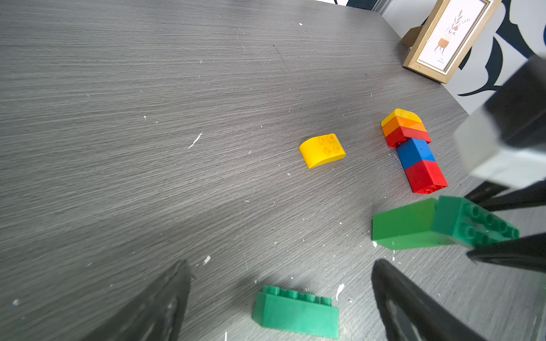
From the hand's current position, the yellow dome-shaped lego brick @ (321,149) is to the right.
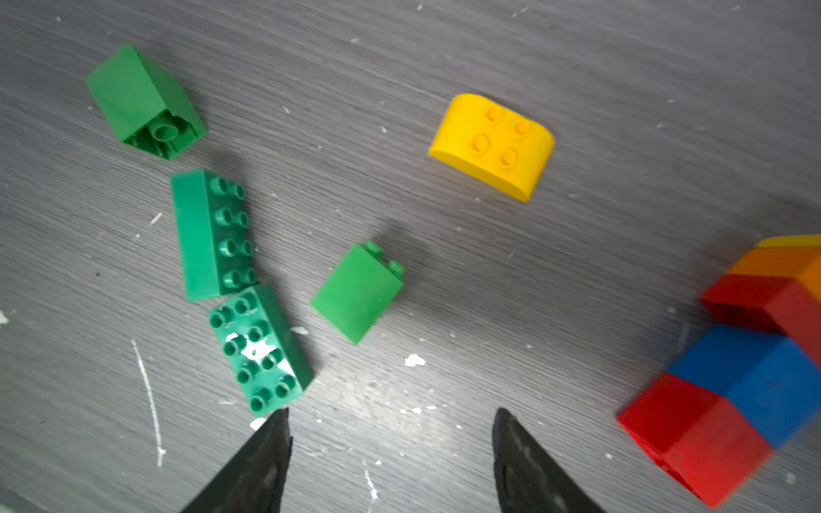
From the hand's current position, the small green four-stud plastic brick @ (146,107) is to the left.
